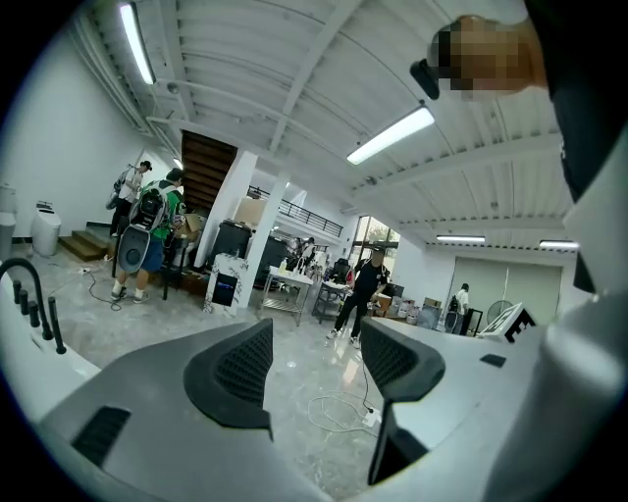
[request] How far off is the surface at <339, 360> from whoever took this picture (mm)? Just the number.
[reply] 1620
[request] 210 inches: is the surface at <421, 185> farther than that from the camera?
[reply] no
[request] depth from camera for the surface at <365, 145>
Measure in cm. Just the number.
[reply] 147.6
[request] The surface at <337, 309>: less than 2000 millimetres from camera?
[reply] no
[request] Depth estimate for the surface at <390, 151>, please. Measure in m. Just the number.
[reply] 1.767
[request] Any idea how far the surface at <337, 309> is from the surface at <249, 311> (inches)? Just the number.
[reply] 73.7
